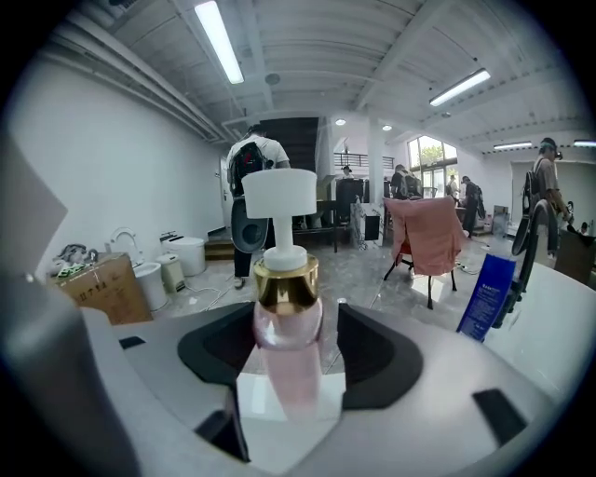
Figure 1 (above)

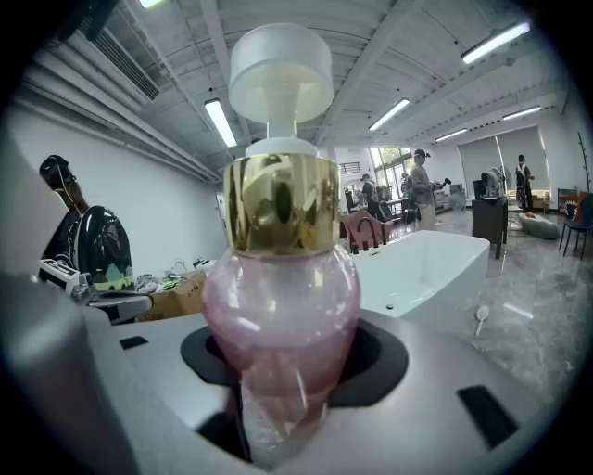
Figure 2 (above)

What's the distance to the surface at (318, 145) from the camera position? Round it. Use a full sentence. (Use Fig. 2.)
In camera coordinates, the surface at (318, 145) has a depth of 3.4 meters.
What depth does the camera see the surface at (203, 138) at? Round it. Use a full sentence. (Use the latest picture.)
The z-distance from the camera to the surface at (203, 138) is 2.1 meters.
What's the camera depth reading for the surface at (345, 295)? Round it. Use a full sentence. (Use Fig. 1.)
The surface at (345, 295) lies at roughly 1.2 meters from the camera.
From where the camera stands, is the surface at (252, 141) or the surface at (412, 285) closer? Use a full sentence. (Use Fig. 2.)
Measured from the camera, the closer of the surface at (252, 141) and the surface at (412, 285) is the surface at (412, 285).
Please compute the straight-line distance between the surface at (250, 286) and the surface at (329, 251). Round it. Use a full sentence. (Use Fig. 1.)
The actual distance between the surface at (250, 286) and the surface at (329, 251) is close to 1.4 meters.
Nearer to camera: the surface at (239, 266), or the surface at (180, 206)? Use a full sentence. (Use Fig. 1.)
Between the surface at (180, 206) and the surface at (239, 266), the nearer to the camera turns out to be the surface at (239, 266).
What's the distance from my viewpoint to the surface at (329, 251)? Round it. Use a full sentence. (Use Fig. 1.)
Measured from the camera, the surface at (329, 251) is 2.4 meters away.
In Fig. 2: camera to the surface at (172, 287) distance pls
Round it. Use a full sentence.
The depth at the surface at (172, 287) is 1.0 meters.
